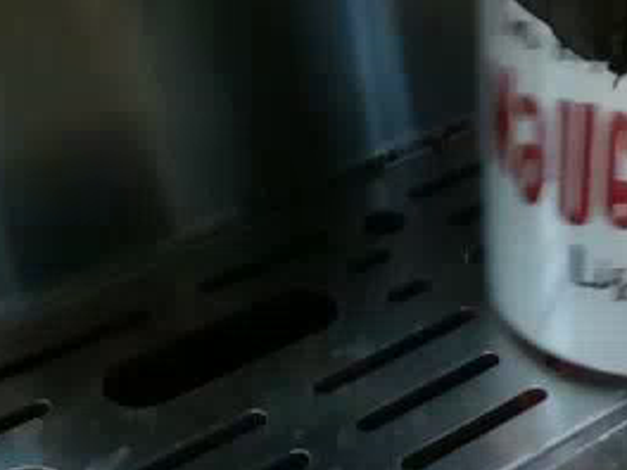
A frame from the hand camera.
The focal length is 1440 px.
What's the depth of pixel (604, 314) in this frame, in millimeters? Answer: 287 millimeters
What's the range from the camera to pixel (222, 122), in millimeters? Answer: 348 millimeters
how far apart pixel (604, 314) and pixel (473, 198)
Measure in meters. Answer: 0.083 meters
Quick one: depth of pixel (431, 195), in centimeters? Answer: 36.5 centimeters
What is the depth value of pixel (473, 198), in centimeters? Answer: 36.3 centimeters
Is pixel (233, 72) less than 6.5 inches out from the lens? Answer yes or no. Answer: no
